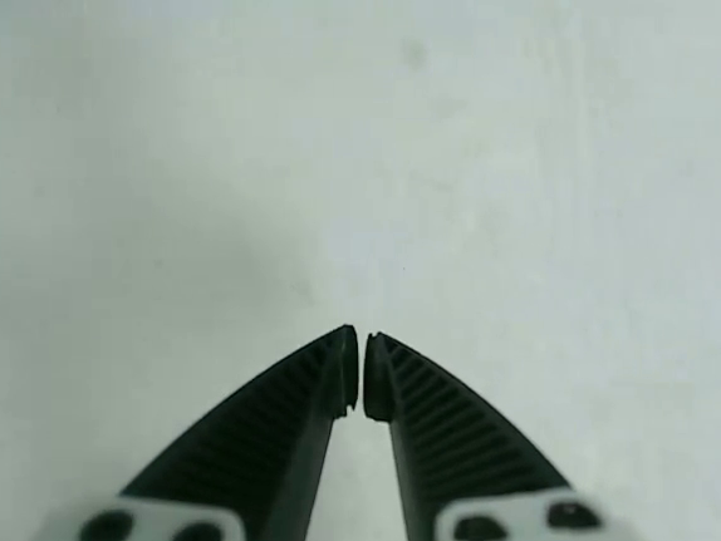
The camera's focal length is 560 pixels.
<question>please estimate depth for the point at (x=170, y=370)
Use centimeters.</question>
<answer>21.6</answer>
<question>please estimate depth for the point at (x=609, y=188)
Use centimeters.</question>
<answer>19.4</answer>
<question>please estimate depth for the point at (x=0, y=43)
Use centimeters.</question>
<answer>22.3</answer>
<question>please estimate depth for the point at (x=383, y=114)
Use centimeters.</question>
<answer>20.4</answer>
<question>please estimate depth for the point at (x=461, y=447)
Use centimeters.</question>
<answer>9.8</answer>
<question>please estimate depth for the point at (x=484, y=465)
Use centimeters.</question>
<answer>9.3</answer>
